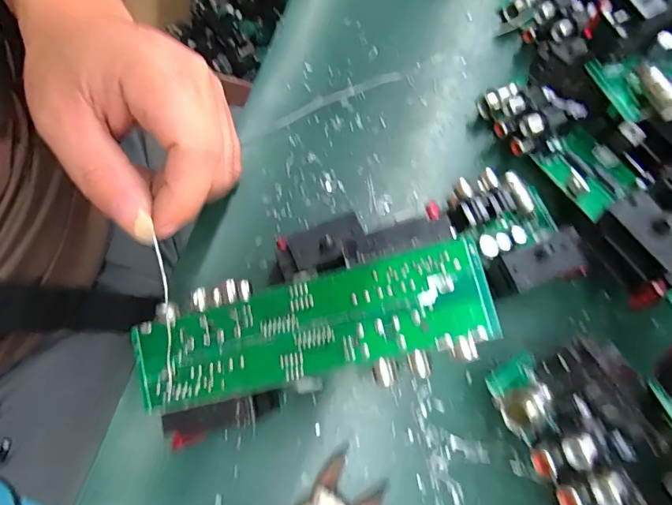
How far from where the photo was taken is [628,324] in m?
0.223

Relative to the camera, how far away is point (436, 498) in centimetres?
20.0

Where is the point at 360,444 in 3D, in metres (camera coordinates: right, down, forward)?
(0.011, 0.090, 0.205)

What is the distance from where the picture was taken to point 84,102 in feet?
0.559

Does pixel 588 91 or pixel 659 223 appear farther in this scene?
pixel 588 91

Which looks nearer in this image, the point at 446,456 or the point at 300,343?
the point at 300,343

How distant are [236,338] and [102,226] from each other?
0.752 feet

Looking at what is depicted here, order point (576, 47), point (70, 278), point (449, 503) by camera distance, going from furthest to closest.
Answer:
point (70, 278) > point (576, 47) > point (449, 503)

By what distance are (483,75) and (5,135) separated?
1.019ft

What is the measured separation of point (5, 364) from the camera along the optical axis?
1.070 feet

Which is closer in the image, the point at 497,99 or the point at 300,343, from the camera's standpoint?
the point at 300,343

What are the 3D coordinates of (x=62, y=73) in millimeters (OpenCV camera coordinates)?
(-105, -69, 169)

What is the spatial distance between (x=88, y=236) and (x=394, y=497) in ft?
0.943

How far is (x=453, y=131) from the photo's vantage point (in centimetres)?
25.0

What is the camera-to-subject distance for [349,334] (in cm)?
16.7

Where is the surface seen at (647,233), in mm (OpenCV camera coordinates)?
(125, -7, 176)

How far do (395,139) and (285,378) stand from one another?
0.146 m

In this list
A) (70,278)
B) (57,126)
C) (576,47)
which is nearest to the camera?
(57,126)

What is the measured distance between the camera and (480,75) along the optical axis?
0.261 meters

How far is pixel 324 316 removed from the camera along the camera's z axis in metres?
0.169

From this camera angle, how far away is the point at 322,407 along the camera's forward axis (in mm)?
208

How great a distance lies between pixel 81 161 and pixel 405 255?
0.418 ft

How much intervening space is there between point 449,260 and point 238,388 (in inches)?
3.78
